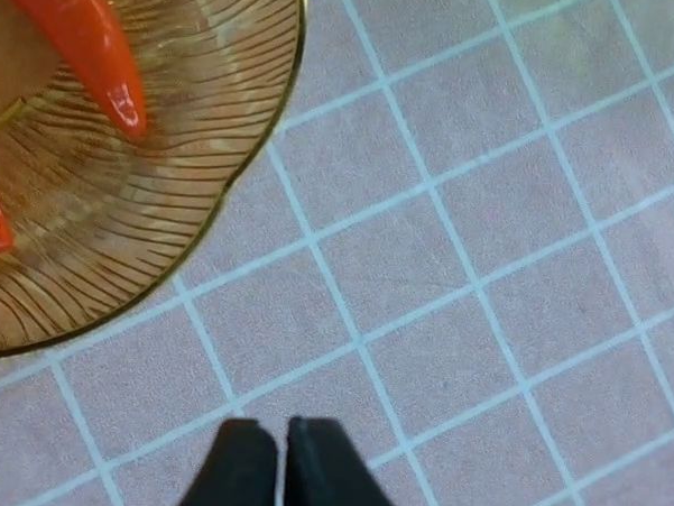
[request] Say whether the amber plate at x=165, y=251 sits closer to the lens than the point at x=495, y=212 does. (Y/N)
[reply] Y
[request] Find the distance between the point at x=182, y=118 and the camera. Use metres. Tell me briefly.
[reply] Seen from the camera, the point at x=182, y=118 lies at a depth of 0.332 metres.
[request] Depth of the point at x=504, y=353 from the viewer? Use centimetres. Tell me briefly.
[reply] The point at x=504, y=353 has a depth from the camera of 36.3 centimetres.
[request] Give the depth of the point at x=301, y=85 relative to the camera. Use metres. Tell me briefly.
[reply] The camera sees the point at x=301, y=85 at a depth of 0.352 metres.
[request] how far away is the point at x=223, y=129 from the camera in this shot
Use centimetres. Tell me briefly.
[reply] The estimated depth of the point at x=223, y=129 from the camera is 32.5 centimetres.
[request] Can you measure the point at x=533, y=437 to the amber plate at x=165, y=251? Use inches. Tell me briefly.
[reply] The distance of the point at x=533, y=437 from the amber plate at x=165, y=251 is about 5.9 inches.
